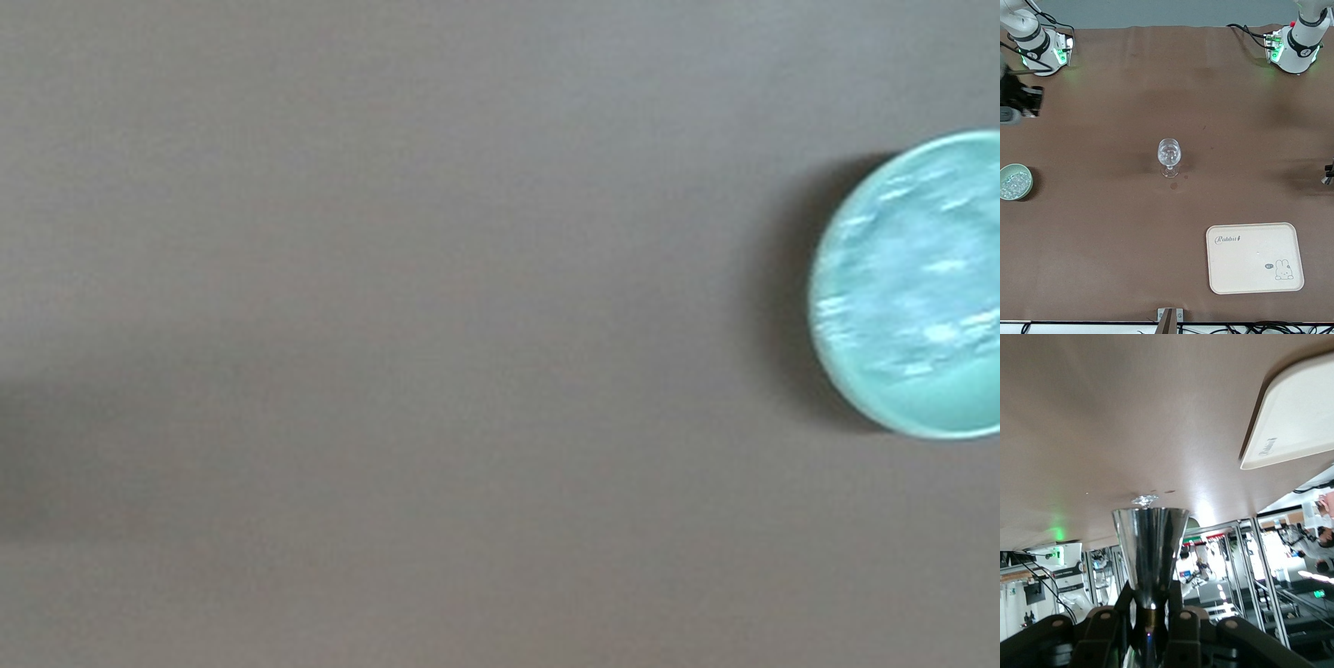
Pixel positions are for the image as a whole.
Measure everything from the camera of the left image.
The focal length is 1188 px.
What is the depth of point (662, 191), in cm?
56.2
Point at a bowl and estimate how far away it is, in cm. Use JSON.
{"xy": [863, 365], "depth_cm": 55.4}
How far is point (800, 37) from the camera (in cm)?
54.5
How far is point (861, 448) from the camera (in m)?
0.592
